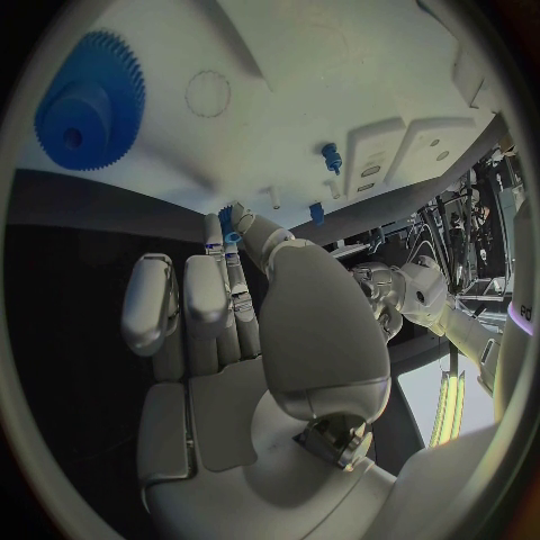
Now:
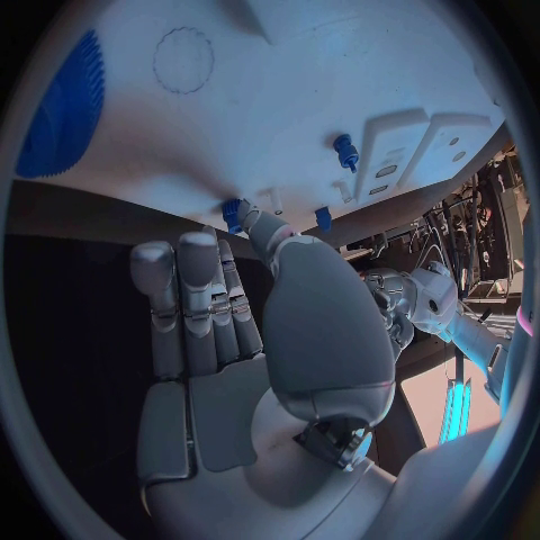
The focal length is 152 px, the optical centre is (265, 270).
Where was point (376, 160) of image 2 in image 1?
[360, 162]
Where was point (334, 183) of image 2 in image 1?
[325, 182]
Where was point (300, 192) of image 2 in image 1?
[295, 190]
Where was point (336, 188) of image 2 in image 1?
[327, 186]
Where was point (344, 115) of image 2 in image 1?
[329, 129]
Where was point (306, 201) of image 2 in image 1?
[301, 198]
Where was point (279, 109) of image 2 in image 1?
[277, 128]
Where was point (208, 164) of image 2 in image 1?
[220, 168]
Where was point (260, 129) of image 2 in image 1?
[262, 143]
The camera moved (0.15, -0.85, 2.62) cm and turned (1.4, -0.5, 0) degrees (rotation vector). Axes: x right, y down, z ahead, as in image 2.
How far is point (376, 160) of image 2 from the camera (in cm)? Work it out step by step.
Same point in image 1: (360, 162)
Lens distortion: too large to triangulate
Estimated depth ≈ 9.7 cm
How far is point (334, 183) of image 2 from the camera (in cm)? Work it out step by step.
Same point in image 1: (325, 182)
Lens distortion: too large to triangulate
Estimated depth ≈ 14.1 cm
